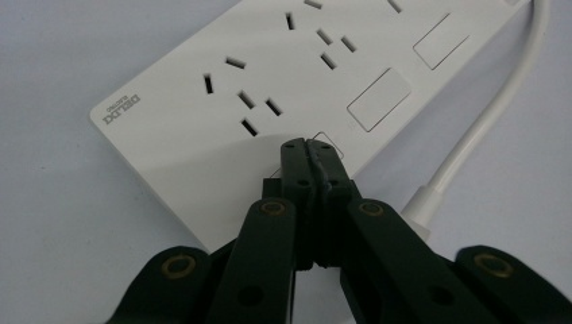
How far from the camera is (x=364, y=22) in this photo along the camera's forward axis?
12.9cm

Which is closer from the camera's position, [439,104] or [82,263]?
[82,263]

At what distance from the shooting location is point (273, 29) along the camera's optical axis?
12.2cm

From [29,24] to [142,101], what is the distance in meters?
0.074

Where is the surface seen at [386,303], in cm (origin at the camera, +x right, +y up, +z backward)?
(1.9, -2.7, -5.6)

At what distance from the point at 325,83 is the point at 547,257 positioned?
154 millimetres

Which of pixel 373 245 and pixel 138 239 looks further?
pixel 138 239

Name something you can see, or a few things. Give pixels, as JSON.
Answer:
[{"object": "small rocker switch", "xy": [335, 143]}]

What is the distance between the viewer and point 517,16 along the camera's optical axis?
0.571 ft

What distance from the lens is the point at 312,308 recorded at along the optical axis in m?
0.133

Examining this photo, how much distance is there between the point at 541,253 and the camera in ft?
0.513

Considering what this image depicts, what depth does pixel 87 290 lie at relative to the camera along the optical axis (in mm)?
119

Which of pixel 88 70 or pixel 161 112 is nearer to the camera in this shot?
pixel 161 112

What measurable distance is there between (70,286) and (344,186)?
120mm

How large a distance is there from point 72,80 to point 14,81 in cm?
2.2

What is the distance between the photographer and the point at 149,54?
5.37 inches

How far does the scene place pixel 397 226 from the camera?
0.068 m

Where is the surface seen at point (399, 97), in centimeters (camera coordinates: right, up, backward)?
(5.0, 2.8, -12.7)
